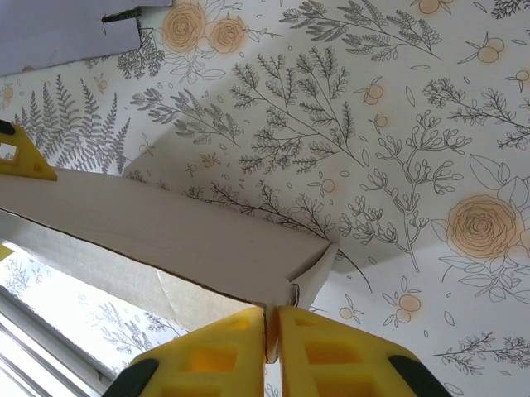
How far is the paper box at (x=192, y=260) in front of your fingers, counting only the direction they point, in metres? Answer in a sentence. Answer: Measured along the approach axis, the fingertips are short of the paper box at (x=192, y=260) by 0.023 metres.
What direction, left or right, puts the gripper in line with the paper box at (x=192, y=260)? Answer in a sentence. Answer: With respect to the fingers, the paper box at (x=192, y=260) is located on the left.
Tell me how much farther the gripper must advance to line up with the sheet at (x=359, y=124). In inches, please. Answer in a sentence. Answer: The remaining forward travel before the fingers are even with the sheet at (x=359, y=124) is 5.8 inches.
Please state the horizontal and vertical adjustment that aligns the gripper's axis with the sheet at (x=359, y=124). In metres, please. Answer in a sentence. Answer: To line the gripper up with the sheet at (x=359, y=124) in its own frame, it should move 0.062 metres to the right and 0.025 metres up.
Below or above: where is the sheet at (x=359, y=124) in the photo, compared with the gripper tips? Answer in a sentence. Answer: In the photo, the sheet at (x=359, y=124) is above the gripper tips.
